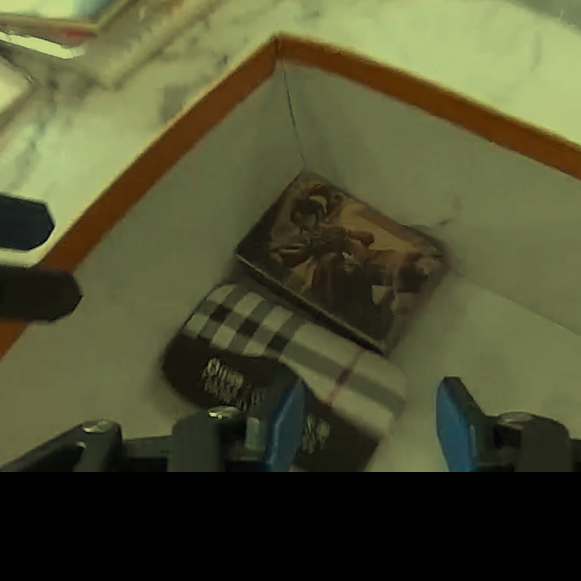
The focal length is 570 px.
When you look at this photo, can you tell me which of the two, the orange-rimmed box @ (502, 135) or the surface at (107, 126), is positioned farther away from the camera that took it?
surface at (107, 126)
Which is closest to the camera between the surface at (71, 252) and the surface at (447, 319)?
surface at (71, 252)
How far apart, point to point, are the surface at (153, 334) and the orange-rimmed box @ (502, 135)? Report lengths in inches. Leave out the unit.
6.7
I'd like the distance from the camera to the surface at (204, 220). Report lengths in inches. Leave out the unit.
9.9
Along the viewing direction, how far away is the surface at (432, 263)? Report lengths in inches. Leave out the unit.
10.1
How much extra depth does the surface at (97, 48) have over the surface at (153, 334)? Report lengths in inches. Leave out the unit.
6.2
